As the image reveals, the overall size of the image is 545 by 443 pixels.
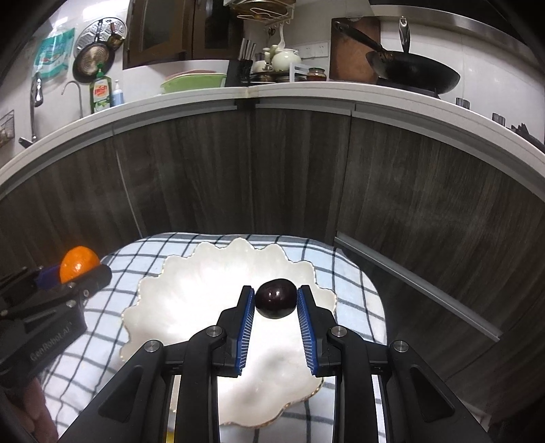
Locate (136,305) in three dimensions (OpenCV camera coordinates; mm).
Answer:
(-200, 102, 240)

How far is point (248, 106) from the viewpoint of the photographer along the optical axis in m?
0.62

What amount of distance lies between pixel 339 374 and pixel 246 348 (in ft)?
0.14

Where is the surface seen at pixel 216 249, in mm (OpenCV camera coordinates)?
(-101, 24, 345)

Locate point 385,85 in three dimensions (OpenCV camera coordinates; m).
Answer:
(0.326, -0.442, 0.439)

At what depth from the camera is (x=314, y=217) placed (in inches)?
24.25

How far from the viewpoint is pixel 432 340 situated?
0.42 meters

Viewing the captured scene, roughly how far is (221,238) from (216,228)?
0.33 meters

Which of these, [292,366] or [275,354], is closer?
[292,366]

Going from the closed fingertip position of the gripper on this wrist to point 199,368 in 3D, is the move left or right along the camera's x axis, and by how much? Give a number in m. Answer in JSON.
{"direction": "left", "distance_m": 0.027}

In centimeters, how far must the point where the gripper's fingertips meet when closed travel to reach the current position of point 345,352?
6.9

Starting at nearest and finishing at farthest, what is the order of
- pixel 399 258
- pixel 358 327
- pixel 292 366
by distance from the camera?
pixel 292 366 < pixel 358 327 < pixel 399 258

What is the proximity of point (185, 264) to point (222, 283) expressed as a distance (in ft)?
0.23

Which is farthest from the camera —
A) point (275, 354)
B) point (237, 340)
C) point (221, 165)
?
point (221, 165)

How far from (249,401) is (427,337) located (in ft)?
1.75

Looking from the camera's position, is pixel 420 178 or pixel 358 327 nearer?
pixel 358 327

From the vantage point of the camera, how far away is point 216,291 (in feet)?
1.09

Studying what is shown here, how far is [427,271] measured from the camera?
1.291 feet

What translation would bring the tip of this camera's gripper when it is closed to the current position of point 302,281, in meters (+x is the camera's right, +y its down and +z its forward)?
(0.039, 0.032, 0.171)

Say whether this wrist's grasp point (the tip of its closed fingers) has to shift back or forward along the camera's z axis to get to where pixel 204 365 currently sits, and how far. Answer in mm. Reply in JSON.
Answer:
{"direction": "back", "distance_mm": 70}

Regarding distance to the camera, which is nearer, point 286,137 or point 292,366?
point 292,366

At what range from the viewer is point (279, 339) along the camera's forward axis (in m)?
0.27

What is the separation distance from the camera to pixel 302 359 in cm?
23.0

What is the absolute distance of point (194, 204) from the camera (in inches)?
26.16

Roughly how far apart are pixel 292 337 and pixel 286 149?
50.7 centimetres

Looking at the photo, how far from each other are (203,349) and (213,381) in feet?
0.04

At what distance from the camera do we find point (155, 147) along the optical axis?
1.597 ft
